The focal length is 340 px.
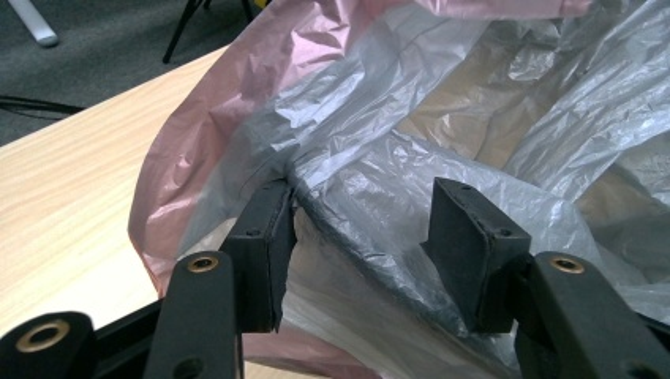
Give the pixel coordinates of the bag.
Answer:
(474,101)

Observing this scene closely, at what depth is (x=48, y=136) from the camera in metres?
0.41

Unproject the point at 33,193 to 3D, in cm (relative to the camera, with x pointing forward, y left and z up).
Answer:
(36.5, 32.3, -0.4)

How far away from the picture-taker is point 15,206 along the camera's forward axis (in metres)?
0.35

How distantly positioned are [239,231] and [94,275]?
13.20 inches

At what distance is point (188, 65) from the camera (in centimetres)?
50.0

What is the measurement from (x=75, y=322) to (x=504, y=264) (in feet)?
0.27

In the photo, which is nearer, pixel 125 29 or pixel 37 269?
pixel 37 269

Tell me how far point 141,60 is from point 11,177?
1236 mm

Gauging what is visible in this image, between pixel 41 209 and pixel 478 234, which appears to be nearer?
pixel 478 234

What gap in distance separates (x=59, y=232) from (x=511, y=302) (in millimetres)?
418

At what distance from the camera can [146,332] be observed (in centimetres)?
6.6

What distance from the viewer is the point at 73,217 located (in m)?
0.36

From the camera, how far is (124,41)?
1.45 metres

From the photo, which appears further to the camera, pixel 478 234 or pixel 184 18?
pixel 184 18

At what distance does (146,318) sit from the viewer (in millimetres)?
66

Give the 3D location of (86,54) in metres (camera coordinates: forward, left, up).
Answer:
(1.383, 1.012, 0.551)

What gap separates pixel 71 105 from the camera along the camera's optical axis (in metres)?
1.24
